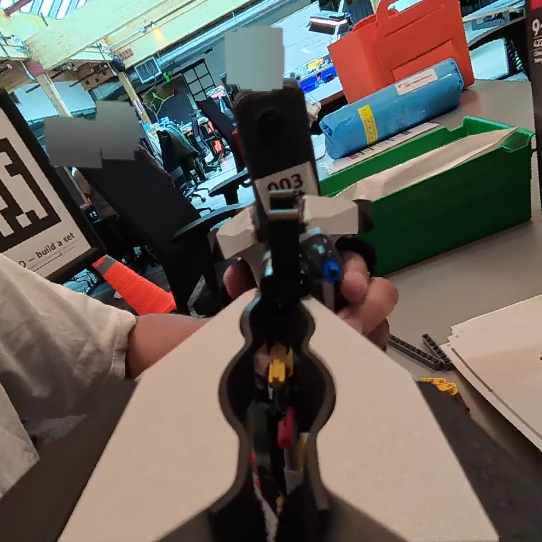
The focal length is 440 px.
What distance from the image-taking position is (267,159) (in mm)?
302

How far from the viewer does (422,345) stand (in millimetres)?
420

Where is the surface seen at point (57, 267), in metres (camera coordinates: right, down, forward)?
(-0.378, 0.004, 0.811)

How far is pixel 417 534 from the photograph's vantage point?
0.193 feet

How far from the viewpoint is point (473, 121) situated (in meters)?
0.66

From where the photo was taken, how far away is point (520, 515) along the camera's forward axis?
0.06 m

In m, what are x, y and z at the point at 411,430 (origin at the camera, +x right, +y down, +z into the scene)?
(0.027, 0.030, 0.078)

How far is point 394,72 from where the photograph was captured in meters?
1.38

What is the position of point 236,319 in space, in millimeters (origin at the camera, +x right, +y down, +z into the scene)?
(-8, 14, 116)

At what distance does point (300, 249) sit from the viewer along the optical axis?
5.32 inches

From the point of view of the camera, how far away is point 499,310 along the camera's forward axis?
41.7 centimetres

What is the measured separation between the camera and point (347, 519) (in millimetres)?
62
